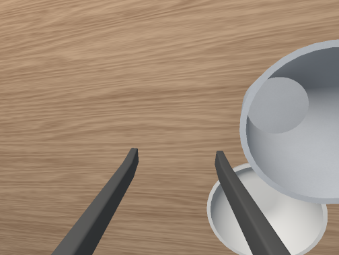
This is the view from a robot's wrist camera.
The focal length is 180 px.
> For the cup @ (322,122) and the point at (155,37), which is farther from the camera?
The point at (155,37)
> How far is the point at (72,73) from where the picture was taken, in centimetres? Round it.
19 centimetres
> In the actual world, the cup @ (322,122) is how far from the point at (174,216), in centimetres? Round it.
16 centimetres
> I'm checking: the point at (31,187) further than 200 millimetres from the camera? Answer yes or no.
Yes
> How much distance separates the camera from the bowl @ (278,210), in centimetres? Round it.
17 centimetres
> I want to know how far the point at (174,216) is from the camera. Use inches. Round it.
8 inches
